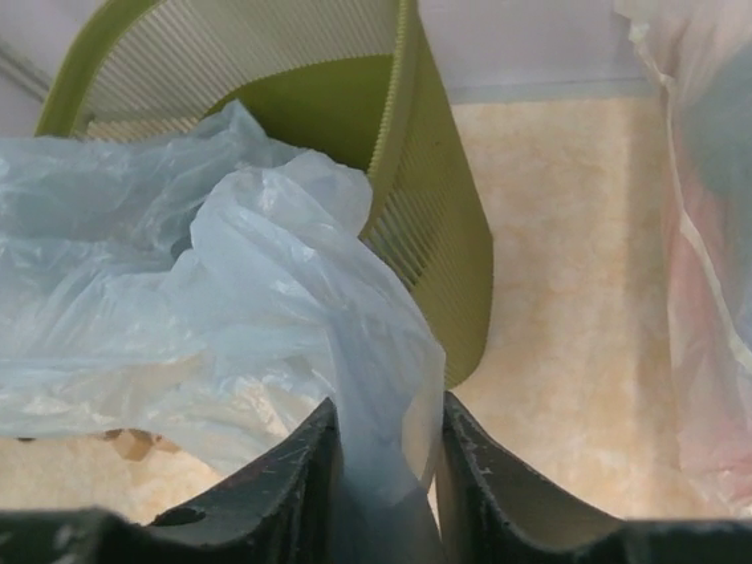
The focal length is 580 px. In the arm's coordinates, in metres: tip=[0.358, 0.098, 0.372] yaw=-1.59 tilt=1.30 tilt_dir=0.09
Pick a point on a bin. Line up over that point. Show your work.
Bin: pixel (427, 254)
Spot straight below the gripper: (554, 516)
Gap right in the picture ≈ -0.038 m
Gap up in the picture ≈ 0.136 m
Picture right, in the arm's axes = (cos(yaw), sin(yaw)) = (cos(-1.59), sin(-1.59)) = (-0.019, -1.000)
Picture up, in the arm's axes = (-sin(yaw), cos(yaw)) = (1.000, -0.019)
Move = gap right × picture right + gap up × picture up = -0.038 × (-0.019, -1.000) + 0.136 × (1.000, -0.019) = (0.137, 0.035) m
Target = tip + move = (0.358, 0.098) + (0.137, 0.035) = (0.495, 0.133) m
Distance to move = √(0.137² + 0.035²) = 0.141 m
Lined up already (within 0.02 m)? 0.141 ≥ 0.02, so no
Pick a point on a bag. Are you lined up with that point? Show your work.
Bag: pixel (162, 292)
Spot straight below the gripper: (554, 516)
Gap right in the picture ≈ -0.104 m
Gap up in the picture ≈ 0.059 m
Picture right, in the arm's axes = (cos(yaw), sin(yaw)) = (cos(-1.59), sin(-1.59)) = (-0.019, -1.000)
Picture up, in the arm's axes = (-sin(yaw), cos(yaw)) = (1.000, -0.019)
Move = gap right × picture right + gap up × picture up = -0.104 × (-0.019, -1.000) + 0.059 × (1.000, -0.019) = (0.061, 0.103) m
Target = tip + move = (0.358, 0.098) + (0.061, 0.103) = (0.419, 0.201) m
Distance to move = √(0.061² + 0.103²) = 0.120 m
Lined up (within 0.02 m)? 0.120 ≥ 0.02, so no
